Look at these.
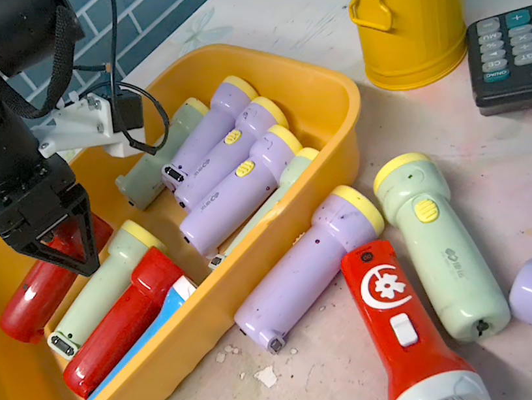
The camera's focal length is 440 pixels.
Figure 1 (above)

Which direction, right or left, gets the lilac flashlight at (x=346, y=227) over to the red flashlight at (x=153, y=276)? left
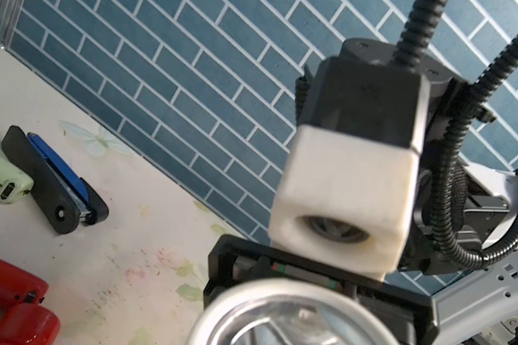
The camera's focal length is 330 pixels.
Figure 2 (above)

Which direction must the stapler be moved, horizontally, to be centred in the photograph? right
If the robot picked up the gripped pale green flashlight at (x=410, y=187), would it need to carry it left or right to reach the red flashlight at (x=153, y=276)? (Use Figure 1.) left
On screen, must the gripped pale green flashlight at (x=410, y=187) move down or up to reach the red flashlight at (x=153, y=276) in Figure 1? down
